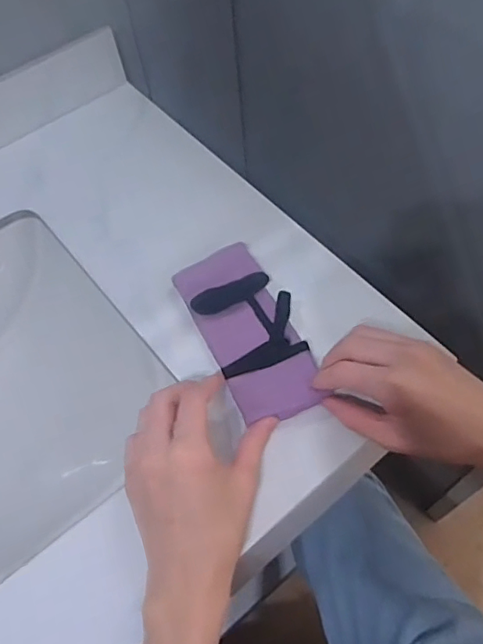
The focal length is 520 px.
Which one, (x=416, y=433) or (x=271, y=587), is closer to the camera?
(x=416, y=433)

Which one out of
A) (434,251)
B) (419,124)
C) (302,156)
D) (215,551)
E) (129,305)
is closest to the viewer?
(215,551)

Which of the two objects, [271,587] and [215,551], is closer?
[215,551]

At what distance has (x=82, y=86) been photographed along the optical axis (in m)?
0.58

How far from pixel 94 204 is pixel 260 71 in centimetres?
32.2

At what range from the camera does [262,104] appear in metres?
0.73

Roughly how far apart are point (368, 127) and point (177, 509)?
0.48 m

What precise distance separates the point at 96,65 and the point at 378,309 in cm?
40.5

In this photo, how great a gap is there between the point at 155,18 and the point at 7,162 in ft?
0.77

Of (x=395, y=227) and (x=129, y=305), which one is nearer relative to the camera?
(x=129, y=305)

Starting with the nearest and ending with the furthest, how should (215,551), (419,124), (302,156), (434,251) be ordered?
1. (215,551)
2. (419,124)
3. (434,251)
4. (302,156)

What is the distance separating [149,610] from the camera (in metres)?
0.32

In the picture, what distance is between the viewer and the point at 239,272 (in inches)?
17.80

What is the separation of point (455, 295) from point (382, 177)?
0.17 m

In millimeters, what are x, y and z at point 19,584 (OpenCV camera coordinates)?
(-171, 204, 406)

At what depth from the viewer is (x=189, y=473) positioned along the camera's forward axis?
12.66 inches

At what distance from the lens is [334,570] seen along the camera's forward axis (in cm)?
61.0

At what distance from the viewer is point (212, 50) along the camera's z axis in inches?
27.24

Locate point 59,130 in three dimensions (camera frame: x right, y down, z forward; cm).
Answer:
(-19.8, -20.7, 58.3)

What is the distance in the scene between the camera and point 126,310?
45.9cm

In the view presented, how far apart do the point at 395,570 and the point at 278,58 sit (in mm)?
616

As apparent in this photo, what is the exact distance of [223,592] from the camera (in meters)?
0.32

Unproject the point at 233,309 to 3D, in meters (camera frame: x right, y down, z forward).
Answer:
(-0.006, -0.010, 0.446)
